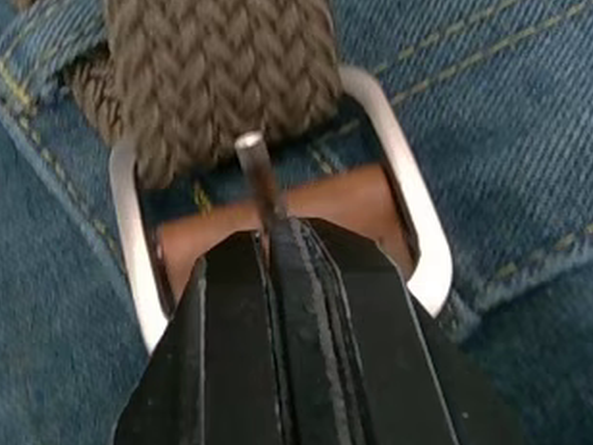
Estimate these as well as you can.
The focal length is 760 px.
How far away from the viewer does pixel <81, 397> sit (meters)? The camera is 0.106 meters from pixel <81, 397>.
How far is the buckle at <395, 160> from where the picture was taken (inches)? Approximately 3.8 inches.
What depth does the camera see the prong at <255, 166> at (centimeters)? It's about 9.2 centimeters away.
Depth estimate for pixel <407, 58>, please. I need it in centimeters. It's 12.0 centimeters away.
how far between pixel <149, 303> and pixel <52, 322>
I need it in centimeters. 3.0 centimeters or so.
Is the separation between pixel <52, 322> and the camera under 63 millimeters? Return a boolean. False
